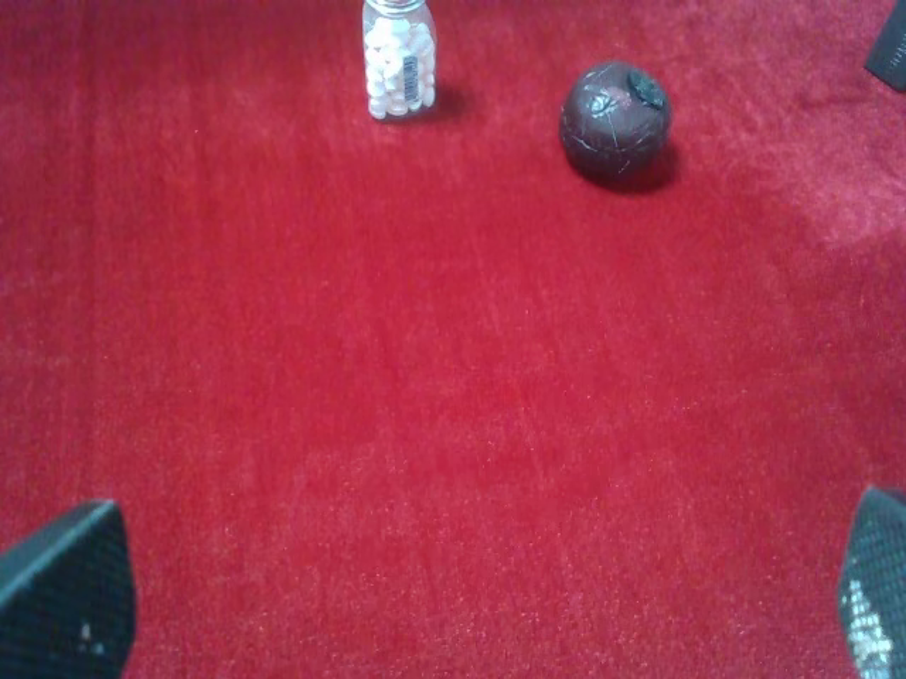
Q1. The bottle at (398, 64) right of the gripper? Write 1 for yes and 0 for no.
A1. 0

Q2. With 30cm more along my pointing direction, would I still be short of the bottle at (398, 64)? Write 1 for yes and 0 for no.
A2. 1

